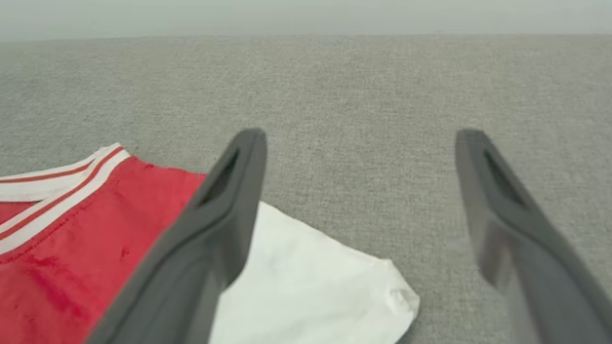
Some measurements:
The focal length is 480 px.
How far does the spot at pixel (192, 162) lie from the point of view of this shot in cm? Reply in plain English.
The spot at pixel (192, 162) has a depth from the camera of 32.0 cm.
How far does the spot at pixel (503, 209) lie from the point of view of this shot in cm? Reply in plain English.
The spot at pixel (503, 209) has a depth from the camera of 8.2 cm.
How far does the spot at pixel (287, 88) lie from the point of view of this shot in cm? Reply in plain English.
The spot at pixel (287, 88) has a depth from the camera of 37.4 cm.
How far does the spot at pixel (590, 14) lie from the point of view of this shot in cm? Reply in plain English.
The spot at pixel (590, 14) has a depth from the camera of 53.6 cm.
How far does the spot at pixel (567, 338) lie from the point of view of this shot in cm? Reply in plain English.
The spot at pixel (567, 338) has a depth from the camera of 6.5 cm.
How far does the spot at pixel (96, 235) lie from the point of view of this shot in cm? Reply in plain English.
The spot at pixel (96, 235) has a depth from the camera of 27.6 cm.
What's the range from the camera to the spot at pixel (334, 298) in cm? Reply in plain English.
The spot at pixel (334, 298) is at a depth of 22.7 cm.
I'd like to know the distance between the spot at pixel (96, 235) and the spot at pixel (287, 88). (in cm) Reply in plain English.
The actual distance between the spot at pixel (96, 235) and the spot at pixel (287, 88) is close to 17.1 cm.
